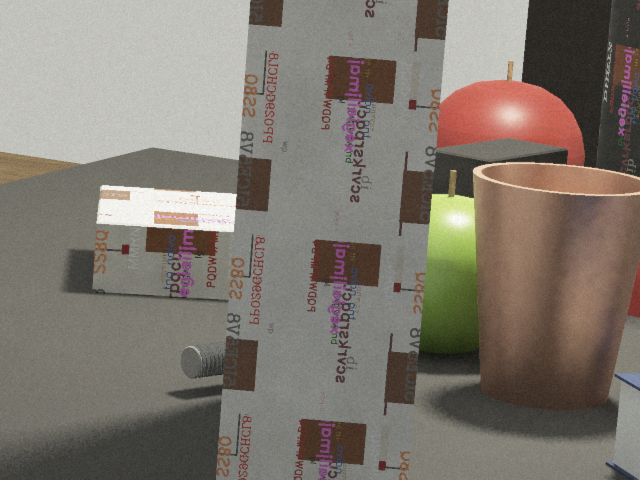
the cup at (553, 280) depth ... 94.7 centimetres
the surface at (205, 324) z-depth ... 105.5 centimetres
the surface at (633, 379) distance to camera ... 88.2 centimetres
true distance the surface at (205, 324) to the cup at (553, 280) ... 16.9 centimetres
the surface at (546, 408) vs the surface at (480, 98) nearer ... The surface at (546, 408)
